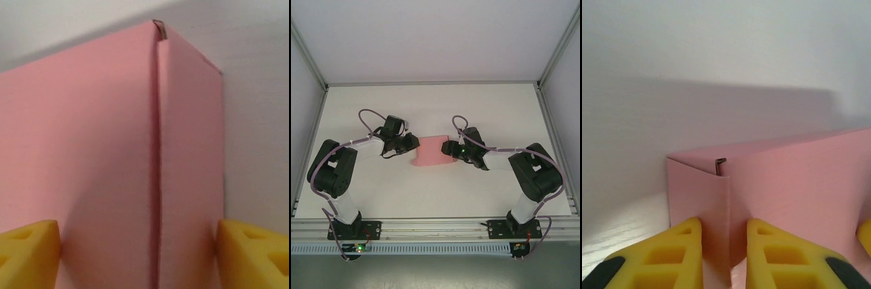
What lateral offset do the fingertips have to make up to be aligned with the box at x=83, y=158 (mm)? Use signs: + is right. -18
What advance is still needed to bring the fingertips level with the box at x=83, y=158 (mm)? 11
